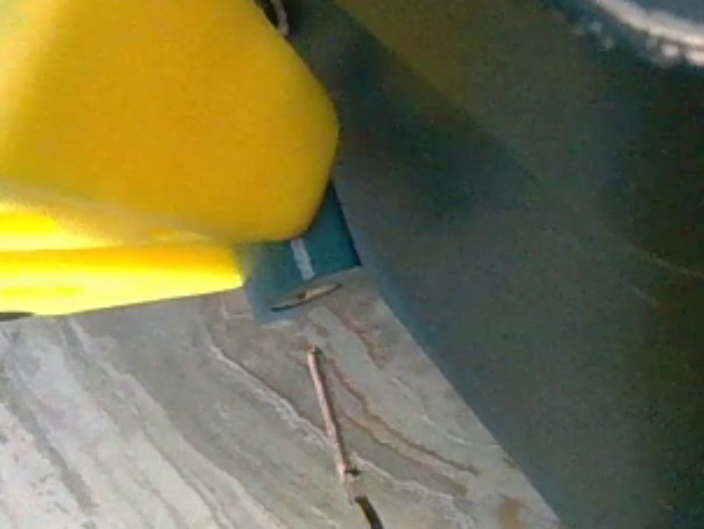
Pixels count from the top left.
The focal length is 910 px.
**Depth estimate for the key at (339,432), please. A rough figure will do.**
0.16 m.

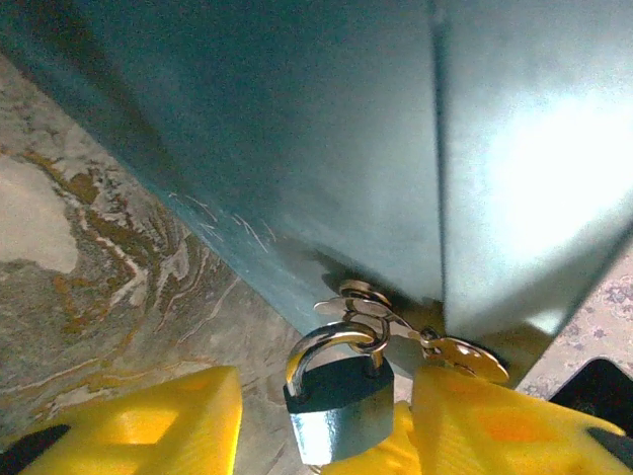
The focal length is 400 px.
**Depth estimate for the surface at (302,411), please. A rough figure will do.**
0.08 m.

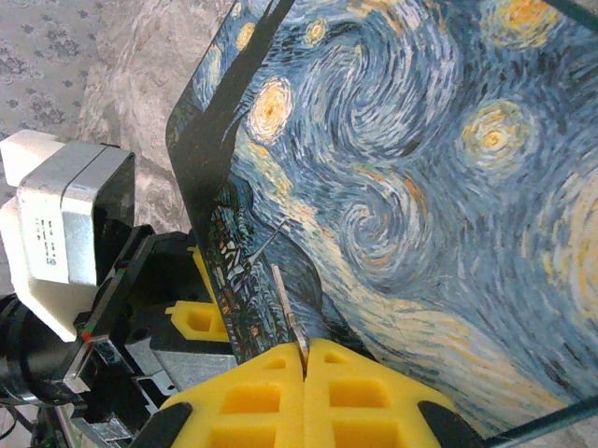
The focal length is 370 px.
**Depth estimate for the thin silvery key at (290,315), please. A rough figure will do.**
0.10 m.

